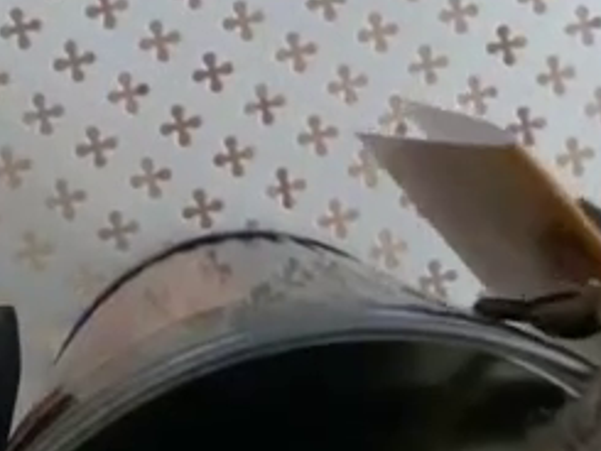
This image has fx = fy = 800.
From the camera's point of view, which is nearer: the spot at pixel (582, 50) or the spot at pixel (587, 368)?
The spot at pixel (587, 368).
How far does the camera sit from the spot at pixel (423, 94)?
~15.3 cm.
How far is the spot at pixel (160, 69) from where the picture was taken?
~14.4 cm.
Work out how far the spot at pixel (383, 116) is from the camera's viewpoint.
~15.2 cm.
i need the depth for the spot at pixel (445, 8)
~15.2 cm.
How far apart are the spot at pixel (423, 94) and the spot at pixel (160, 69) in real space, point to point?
~5.0 cm.
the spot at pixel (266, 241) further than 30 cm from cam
No.
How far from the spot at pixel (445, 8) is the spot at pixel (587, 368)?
~10.0 cm.
